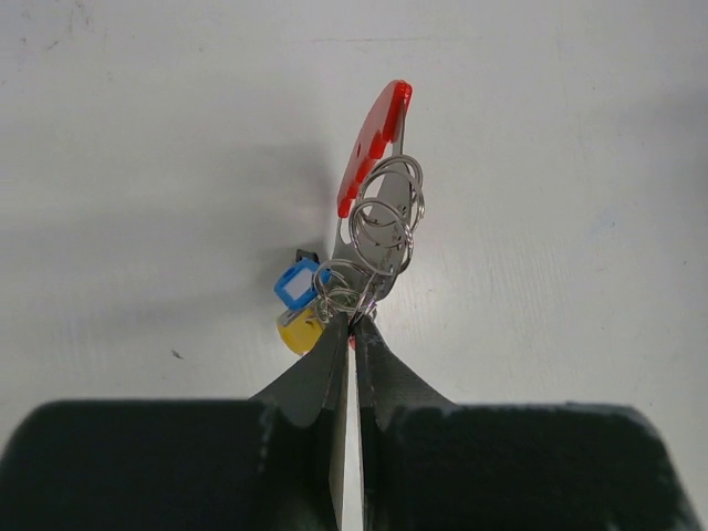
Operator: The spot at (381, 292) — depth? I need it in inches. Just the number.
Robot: 6
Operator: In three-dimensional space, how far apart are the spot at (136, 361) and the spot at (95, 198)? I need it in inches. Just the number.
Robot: 3
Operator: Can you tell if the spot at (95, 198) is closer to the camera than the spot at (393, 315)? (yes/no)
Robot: yes
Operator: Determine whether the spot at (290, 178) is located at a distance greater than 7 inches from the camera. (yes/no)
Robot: yes
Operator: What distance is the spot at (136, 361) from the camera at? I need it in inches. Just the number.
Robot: 9
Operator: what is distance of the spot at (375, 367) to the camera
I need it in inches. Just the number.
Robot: 4
